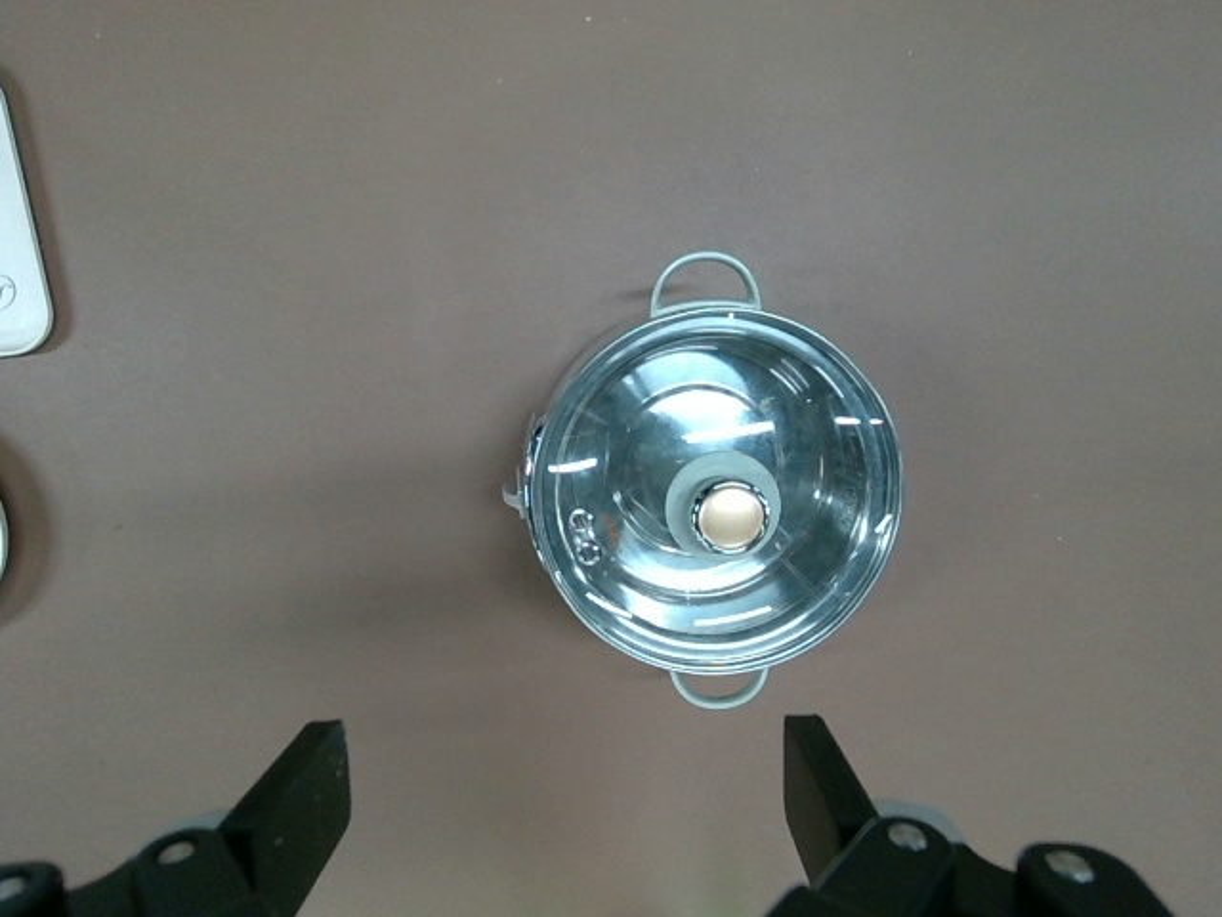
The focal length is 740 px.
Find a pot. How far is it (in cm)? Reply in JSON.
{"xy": [707, 491], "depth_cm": 43.1}
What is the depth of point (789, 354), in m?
0.479
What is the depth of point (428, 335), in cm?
58.6
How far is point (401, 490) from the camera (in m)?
0.604
